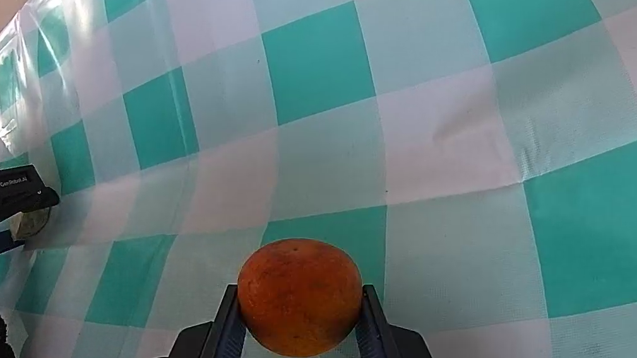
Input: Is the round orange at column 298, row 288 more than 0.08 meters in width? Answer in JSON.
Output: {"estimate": false}
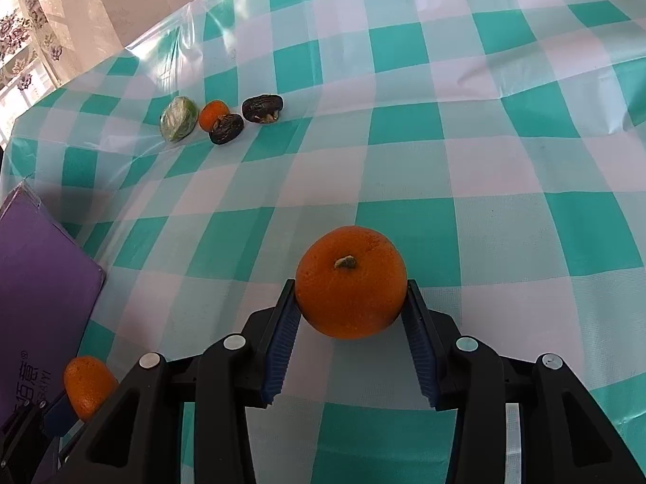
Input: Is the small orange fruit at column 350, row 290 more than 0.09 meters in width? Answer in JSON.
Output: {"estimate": false}
